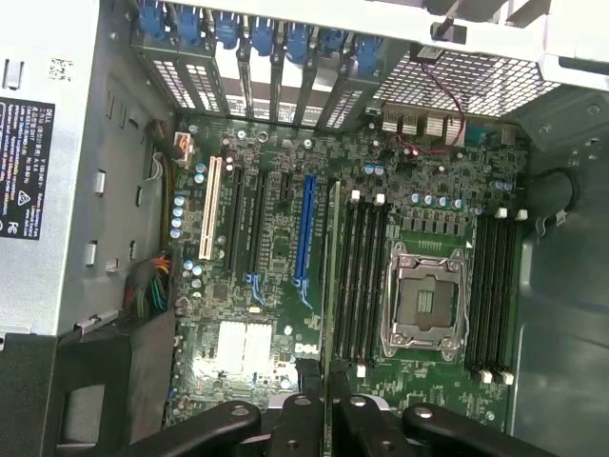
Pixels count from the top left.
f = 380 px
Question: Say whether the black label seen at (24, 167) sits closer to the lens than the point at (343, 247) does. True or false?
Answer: true

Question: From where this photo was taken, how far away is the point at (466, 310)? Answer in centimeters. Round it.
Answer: 34

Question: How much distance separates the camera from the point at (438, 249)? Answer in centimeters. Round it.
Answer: 34

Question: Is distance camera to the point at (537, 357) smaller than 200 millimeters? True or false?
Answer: false

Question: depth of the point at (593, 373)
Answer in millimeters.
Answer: 266

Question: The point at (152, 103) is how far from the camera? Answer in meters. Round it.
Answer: 0.27

